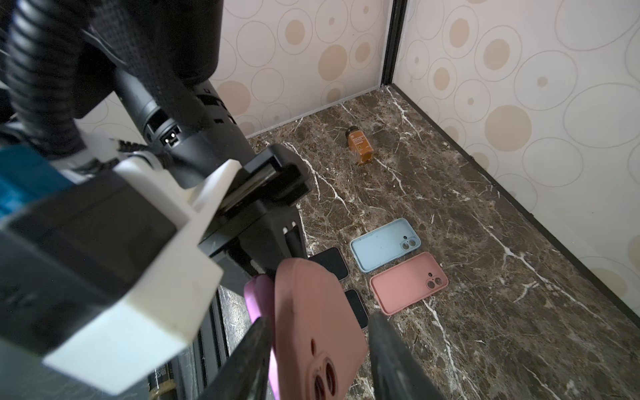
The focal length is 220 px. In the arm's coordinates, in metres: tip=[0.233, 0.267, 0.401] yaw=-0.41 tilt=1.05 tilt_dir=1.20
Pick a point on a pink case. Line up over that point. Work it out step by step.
Pink case: at (327, 363)
Going straight down, the gripper lands at: (332, 348)
Gap right in the image ≈ 0.004 m
Gap up in the image ≈ -0.012 m
Image right, in the arm's axes = (cos(yaw), sin(yaw)) = (cos(-0.41), sin(-0.41)) = (0.917, -0.399)
Image up, in the arm's axes = (-sin(yaw), cos(yaw)) = (0.399, 0.917)
Move = gap right × image right + gap up × image up = 0.004 × (0.917, -0.399) + (-0.012) × (0.399, 0.917) = (-0.001, -0.013) m
Goal = tip + move = (0.233, 0.267) + (-0.001, -0.013) = (0.232, 0.254) m
Length of the move = √((-0.001)² + (-0.013)²) = 0.013 m
Already lined up (within 0.02 m)? 0.013 < 0.02, so yes
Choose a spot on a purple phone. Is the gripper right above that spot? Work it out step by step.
Purple phone: at (258, 288)
Going straight down, the gripper lands at: (332, 348)
Gap right in the image ≈ -0.033 m
Gap up in the image ≈ 0.019 m
Image right, in the arm's axes = (cos(yaw), sin(yaw)) = (cos(-0.41), sin(-0.41)) = (0.917, -0.399)
Image up, in the arm's axes = (-sin(yaw), cos(yaw)) = (0.399, 0.917)
Move = gap right × image right + gap up × image up = -0.033 × (0.917, -0.399) + 0.019 × (0.399, 0.917) = (-0.023, 0.031) m
Goal = tip + move = (0.233, 0.267) + (-0.023, 0.031) = (0.210, 0.298) m
Length of the move = √((-0.023)² + 0.031²) = 0.039 m
Lined up (within 0.02 m)? 0.039 ≥ 0.02, so no
